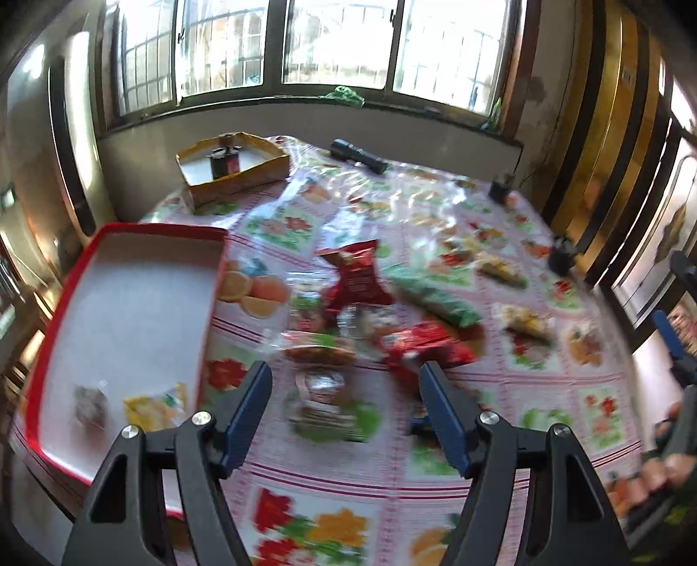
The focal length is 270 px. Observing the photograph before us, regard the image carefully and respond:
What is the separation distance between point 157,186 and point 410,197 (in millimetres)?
1732

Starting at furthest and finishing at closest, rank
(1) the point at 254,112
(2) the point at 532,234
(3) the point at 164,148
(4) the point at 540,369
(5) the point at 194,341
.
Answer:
(3) the point at 164,148, (1) the point at 254,112, (2) the point at 532,234, (4) the point at 540,369, (5) the point at 194,341

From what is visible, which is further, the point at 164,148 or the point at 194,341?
the point at 164,148

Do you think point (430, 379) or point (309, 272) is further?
point (309, 272)

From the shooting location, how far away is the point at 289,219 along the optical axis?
0.389 metres

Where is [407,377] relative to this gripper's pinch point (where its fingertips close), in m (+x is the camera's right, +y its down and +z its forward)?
(0.055, 0.039, 0.097)

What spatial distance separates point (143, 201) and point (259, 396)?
6.883 feet

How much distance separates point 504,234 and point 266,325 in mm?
487

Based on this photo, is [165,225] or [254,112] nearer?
[165,225]

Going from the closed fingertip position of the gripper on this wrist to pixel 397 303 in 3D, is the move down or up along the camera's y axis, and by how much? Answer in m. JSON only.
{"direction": "up", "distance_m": 0.024}

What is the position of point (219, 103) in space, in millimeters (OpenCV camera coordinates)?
(-671, -1014, 1041)

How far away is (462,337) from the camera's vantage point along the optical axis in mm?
292

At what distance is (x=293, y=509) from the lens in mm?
157

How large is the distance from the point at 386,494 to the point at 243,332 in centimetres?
20.1

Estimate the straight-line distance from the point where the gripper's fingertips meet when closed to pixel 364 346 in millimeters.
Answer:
143

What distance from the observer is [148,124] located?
42.06 inches

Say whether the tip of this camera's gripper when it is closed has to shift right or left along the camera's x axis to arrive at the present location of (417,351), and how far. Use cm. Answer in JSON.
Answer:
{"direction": "right", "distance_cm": 6.2}

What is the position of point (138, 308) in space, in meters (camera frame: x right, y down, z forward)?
(-0.219, 0.015, 0.222)

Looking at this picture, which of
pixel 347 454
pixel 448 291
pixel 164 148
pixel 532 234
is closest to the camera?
pixel 347 454

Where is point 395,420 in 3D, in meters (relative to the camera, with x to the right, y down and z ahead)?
(0.045, 0.114, 0.220)

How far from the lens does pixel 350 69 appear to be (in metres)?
1.053

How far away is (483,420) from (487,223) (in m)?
0.539

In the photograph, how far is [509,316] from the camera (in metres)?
0.299

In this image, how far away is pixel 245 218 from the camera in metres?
0.357

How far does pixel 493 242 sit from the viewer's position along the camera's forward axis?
0.449 meters

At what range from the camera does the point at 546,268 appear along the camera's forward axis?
418 millimetres

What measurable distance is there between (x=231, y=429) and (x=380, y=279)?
0.292m
